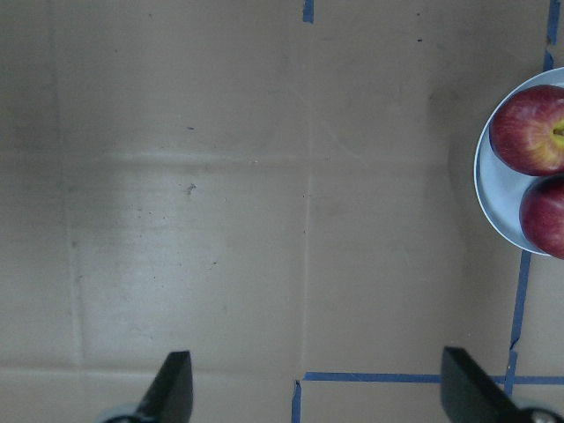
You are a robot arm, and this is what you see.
depth to pixel (370, 320) (millimetres) = 441
dist the plate at (488, 194) to pixel (376, 49) (millimetres) = 182
the plate at (488, 194) z distance from camera (millimetres) = 410
pixel (376, 49) camera distance (millimetres) = 396
pixel (548, 36) depth estimate (millimetres) = 392
pixel (411, 313) distance from lens (millimetres) = 440
